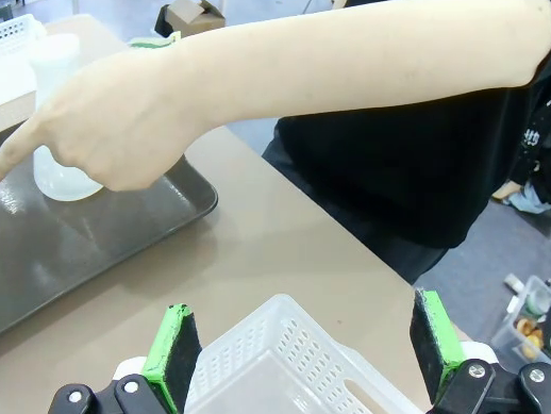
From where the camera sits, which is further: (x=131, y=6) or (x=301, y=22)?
(x=131, y=6)

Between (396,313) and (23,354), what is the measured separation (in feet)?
1.200

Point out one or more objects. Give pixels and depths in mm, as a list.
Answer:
- flask (64,179): 373 mm
- forearm (309,62): 216 mm

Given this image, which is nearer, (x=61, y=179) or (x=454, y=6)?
(x=454, y=6)

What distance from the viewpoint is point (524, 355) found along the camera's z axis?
1154 mm

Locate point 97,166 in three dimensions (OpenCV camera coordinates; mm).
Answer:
(-116, -27, 232)

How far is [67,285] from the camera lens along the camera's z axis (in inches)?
13.06

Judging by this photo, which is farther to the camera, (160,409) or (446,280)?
(446,280)

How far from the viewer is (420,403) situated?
0.307 m

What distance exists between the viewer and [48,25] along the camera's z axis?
27.98 inches

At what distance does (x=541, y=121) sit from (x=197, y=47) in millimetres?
1999

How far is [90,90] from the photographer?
0.212 metres

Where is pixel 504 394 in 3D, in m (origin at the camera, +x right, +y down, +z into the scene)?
(0.060, 0.050, 0.081)

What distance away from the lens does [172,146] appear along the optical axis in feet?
0.772

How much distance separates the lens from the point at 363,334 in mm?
351

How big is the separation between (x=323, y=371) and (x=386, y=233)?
13.09 inches

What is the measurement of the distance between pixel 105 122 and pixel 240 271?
211 millimetres

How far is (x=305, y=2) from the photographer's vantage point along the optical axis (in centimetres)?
348.8
